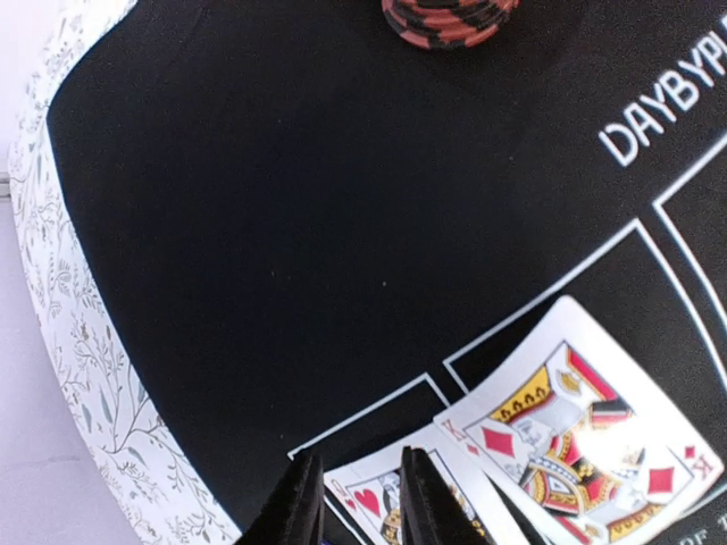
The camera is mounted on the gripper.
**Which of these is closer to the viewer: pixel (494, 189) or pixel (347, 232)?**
pixel (494, 189)

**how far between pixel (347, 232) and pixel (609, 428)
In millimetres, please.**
100

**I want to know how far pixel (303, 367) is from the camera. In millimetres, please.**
136

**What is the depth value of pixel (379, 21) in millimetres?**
107

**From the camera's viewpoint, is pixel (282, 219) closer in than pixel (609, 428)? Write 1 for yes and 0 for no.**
0

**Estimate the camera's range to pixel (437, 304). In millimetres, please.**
112

